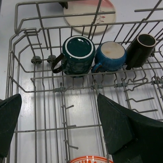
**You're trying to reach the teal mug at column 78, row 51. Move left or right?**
right

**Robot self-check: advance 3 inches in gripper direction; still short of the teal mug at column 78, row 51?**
yes

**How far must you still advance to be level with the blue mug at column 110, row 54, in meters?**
approx. 0.19 meters

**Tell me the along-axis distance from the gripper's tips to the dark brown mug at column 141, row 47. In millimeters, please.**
approx. 207 millimeters

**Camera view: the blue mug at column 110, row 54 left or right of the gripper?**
right

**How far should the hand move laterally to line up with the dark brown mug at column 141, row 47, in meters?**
right 0.21 meters

